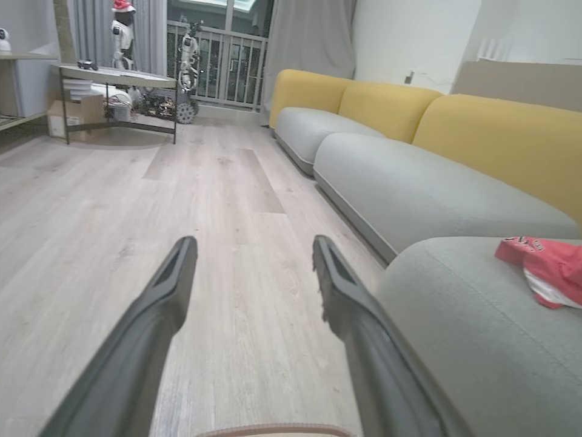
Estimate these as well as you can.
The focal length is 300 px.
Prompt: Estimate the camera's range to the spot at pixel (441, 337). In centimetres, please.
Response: 53.3 cm

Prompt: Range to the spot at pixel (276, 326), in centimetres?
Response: 79.9 cm

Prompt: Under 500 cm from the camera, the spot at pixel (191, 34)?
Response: yes

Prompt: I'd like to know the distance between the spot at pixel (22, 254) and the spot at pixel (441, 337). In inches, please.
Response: 44.1 in

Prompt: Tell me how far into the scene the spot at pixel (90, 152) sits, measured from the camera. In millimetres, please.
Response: 1694 mm

